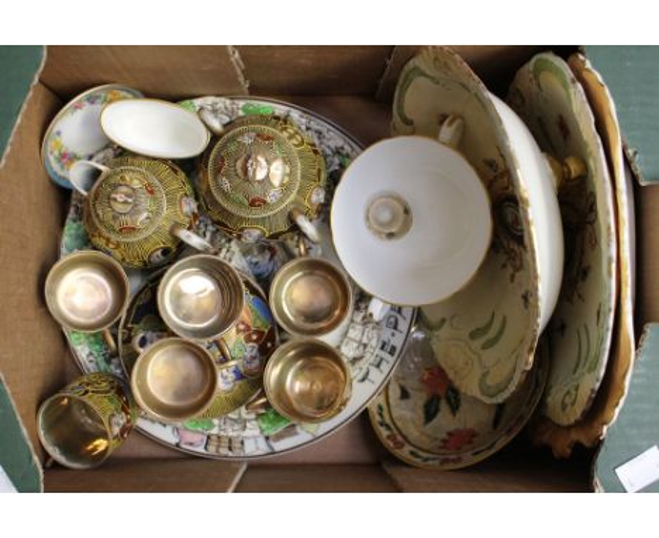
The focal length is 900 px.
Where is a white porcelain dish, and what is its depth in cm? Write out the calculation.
Location: (538, 206)
Edges: (496, 96), (544, 327)
Apparent span = √((544 − 496)² + (327 − 96)²) = 236 px
True span ≈ 17.5 cm
Distance = focal length × true span / apparent span = 900 × 17.5 / 236 = 66.7 cm
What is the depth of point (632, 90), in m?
0.751
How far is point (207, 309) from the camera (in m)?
0.854
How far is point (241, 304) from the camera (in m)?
0.837
